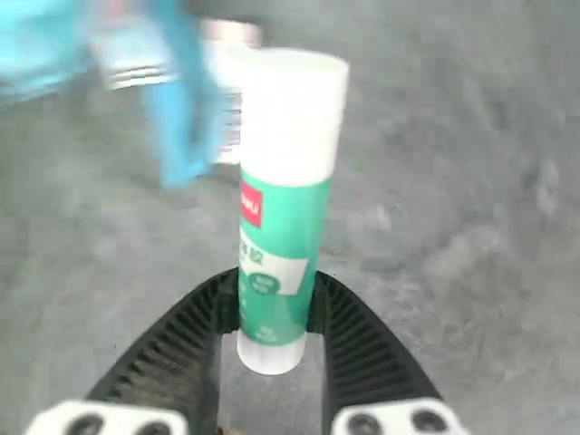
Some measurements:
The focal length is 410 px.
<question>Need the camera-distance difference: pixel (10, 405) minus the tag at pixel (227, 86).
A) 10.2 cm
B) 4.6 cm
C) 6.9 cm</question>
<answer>C) 6.9 cm</answer>
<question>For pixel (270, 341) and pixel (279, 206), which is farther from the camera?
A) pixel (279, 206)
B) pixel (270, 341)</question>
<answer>B) pixel (270, 341)</answer>
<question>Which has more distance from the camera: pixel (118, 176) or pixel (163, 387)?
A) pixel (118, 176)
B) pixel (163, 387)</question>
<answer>A) pixel (118, 176)</answer>
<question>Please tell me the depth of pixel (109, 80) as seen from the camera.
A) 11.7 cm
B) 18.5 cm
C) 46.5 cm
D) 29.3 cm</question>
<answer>B) 18.5 cm</answer>
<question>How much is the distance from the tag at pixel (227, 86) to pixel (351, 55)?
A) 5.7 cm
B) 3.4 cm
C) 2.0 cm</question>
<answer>A) 5.7 cm</answer>
